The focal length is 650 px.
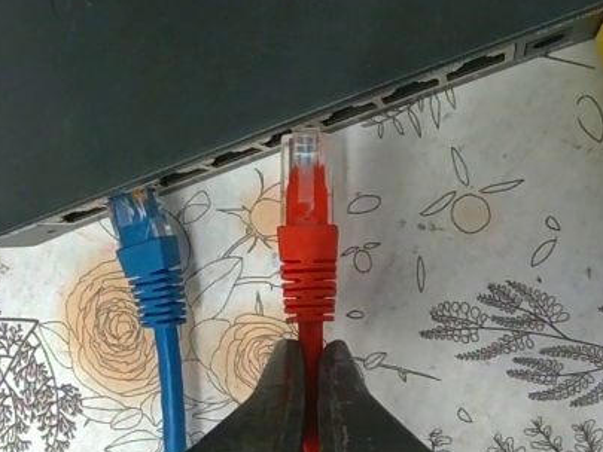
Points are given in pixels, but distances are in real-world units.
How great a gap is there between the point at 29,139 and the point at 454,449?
126 millimetres

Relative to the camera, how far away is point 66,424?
0.18m

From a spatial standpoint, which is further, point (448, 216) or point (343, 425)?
point (448, 216)

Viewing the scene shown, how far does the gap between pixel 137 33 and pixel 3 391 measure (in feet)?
0.38

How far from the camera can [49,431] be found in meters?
0.19

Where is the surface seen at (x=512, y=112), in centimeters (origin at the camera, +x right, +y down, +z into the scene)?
(4.9, -2.6, 14.9)

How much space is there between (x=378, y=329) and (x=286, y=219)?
0.129ft

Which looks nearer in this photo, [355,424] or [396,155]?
[355,424]

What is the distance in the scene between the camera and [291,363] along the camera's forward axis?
0.12m

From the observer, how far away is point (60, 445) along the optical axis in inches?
7.27

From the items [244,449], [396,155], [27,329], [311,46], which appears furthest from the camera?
[27,329]

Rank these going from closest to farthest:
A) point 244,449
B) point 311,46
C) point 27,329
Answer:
point 244,449, point 311,46, point 27,329

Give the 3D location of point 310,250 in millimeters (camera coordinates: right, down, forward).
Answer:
(2, 5, 137)

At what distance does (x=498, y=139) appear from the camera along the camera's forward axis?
15.0 cm

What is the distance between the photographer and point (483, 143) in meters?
0.15

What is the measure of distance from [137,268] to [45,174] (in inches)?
1.19

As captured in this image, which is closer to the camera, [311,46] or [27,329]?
[311,46]

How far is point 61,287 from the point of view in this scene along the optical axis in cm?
18.4

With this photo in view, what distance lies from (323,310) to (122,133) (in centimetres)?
6.0

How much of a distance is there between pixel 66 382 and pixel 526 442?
12.7 cm

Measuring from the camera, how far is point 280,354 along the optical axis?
131 millimetres

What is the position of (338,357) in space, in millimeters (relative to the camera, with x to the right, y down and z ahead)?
(7, 26, 127)

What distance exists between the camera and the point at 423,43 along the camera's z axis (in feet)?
0.43
